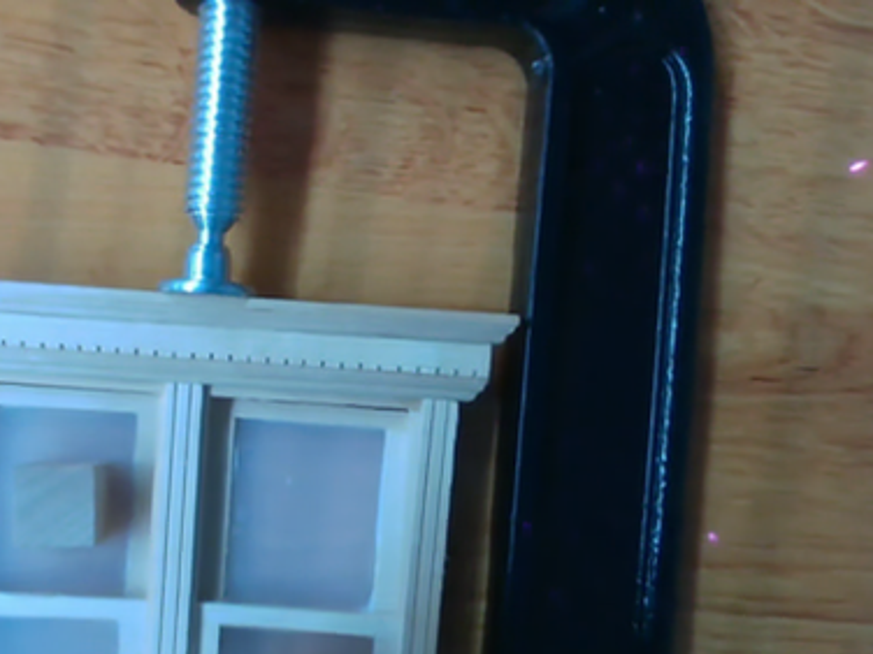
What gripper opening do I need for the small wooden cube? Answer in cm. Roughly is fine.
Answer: 2 centimeters
